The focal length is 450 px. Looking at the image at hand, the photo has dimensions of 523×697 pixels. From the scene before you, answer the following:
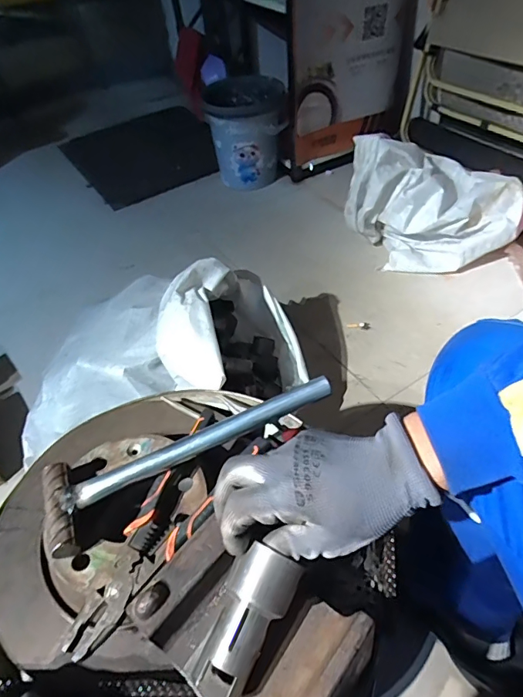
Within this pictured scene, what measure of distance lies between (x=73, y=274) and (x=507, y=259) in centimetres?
110.4

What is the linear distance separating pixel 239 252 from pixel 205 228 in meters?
0.128

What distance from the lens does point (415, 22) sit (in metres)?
1.265

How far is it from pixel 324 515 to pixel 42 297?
1044 mm

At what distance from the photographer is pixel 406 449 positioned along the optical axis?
0.300 meters

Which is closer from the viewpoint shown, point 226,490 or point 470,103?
point 226,490

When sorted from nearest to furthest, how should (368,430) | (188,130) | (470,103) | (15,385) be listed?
(368,430)
(15,385)
(470,103)
(188,130)

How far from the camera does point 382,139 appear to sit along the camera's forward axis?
1.008 m

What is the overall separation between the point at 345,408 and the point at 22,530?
63.2 cm

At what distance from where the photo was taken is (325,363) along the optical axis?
0.999 metres

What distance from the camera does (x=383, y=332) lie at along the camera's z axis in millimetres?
1047

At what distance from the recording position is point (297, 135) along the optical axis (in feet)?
4.626

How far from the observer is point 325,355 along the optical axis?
101.1cm

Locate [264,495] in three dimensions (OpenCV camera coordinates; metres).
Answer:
(0.002, 0.096, 0.294)

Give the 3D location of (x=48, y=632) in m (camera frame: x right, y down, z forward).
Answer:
(-0.178, 0.238, 0.378)

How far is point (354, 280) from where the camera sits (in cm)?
119.0

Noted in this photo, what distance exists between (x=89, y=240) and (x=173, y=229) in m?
0.251

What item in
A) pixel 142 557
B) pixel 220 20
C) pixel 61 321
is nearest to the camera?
pixel 142 557

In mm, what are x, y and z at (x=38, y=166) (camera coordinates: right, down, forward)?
(-772, -630, 1548)

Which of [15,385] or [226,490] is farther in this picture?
[15,385]

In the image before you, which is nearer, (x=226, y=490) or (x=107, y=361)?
(x=226, y=490)

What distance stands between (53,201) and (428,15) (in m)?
1.226

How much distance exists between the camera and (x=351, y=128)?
1.452 meters
